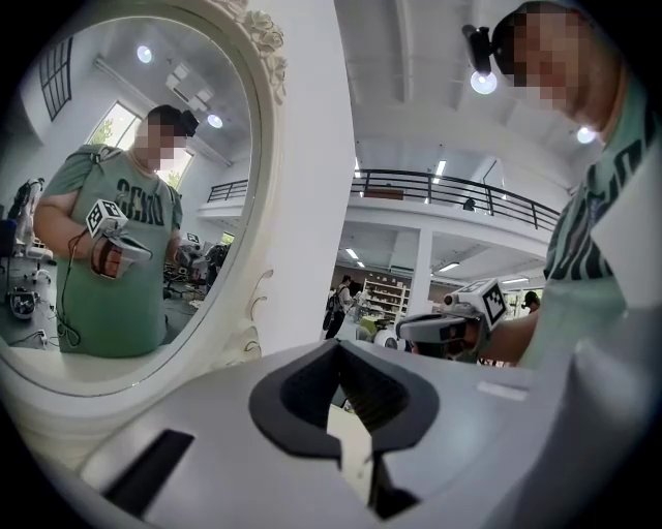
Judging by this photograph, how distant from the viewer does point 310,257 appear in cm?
56.6

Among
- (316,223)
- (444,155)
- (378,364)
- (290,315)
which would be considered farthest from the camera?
(444,155)

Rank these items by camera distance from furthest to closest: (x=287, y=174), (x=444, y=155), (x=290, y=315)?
1. (x=444, y=155)
2. (x=290, y=315)
3. (x=287, y=174)

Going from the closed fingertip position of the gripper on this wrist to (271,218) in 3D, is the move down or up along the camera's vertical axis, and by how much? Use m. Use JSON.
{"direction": "up", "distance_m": 0.148}

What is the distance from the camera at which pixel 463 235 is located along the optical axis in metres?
2.232

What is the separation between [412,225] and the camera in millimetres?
2520

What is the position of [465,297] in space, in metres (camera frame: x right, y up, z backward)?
(0.243, -0.061, -0.231)

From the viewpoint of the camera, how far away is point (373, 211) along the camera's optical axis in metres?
2.783

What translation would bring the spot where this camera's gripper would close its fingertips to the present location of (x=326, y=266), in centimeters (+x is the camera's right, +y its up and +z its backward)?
(-3.8, 4.0, -68.2)

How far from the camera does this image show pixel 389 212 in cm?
268.5

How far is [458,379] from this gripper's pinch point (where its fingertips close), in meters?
0.079

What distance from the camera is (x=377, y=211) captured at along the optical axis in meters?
2.763

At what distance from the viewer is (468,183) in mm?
2488

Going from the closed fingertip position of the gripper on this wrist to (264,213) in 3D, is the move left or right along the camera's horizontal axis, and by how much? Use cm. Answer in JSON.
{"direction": "left", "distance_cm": 14.1}

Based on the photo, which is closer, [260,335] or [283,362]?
[283,362]

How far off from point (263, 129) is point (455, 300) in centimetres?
50.8

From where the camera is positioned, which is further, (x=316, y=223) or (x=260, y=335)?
(x=316, y=223)

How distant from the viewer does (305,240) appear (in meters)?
0.497

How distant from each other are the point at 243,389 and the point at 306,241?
0.474 meters

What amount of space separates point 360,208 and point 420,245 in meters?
1.291

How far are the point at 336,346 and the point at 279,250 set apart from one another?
312 mm

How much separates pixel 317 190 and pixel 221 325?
47.5 cm

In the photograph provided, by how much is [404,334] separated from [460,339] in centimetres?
10.5

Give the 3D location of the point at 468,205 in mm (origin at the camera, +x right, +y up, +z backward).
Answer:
(2833, 1223, -2547)

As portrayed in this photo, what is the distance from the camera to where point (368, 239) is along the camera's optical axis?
3.649m

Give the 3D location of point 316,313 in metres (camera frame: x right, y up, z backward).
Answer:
(-0.080, -0.249, -0.749)

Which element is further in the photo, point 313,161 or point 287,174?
point 313,161
